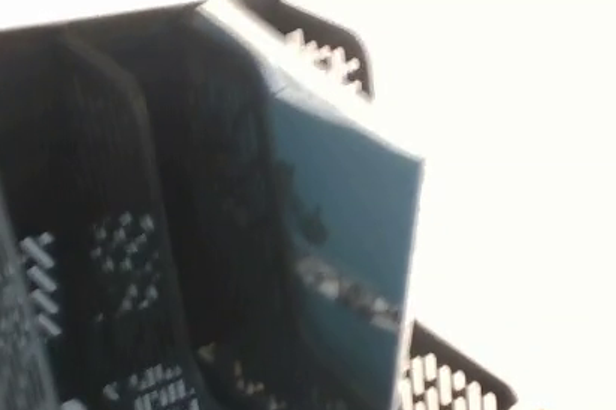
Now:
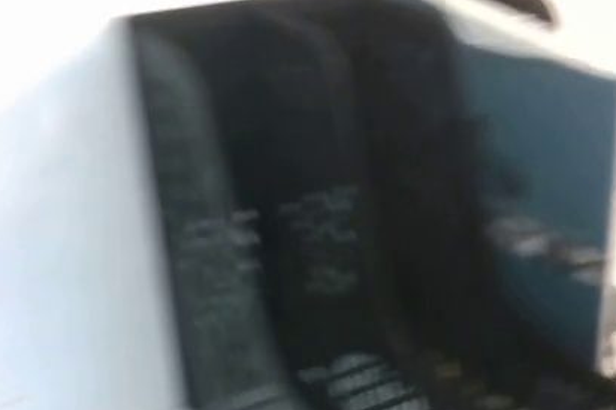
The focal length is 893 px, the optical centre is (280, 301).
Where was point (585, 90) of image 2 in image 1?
[382, 161]
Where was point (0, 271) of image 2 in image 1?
out of view
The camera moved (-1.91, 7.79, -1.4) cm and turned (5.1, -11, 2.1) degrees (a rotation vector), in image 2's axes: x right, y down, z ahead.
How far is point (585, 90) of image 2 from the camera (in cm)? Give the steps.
Match in image 1: (382, 161)
Lens distortion: small
Corrected for the turn = (382, 161) rotated by (-5.1, 11, -2.1) degrees = (556, 231)
Shift in y = 231 − 90 = 141 px
Pixels from centre = 231 − 301 = -70 px
Depth = (focal length × move down − pixels from centre × move ahead) ÷ shift = (893 × 7.79 − (-70) × (-1.4)) ÷ 141 = (6956.47 − 98) ÷ 141 = 6858.47 ÷ 141 = 48.6 cm
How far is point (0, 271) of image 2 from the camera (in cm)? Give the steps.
Match in image 1: out of view, so can't triangulate
Depth by eye ≈ 54.7 cm
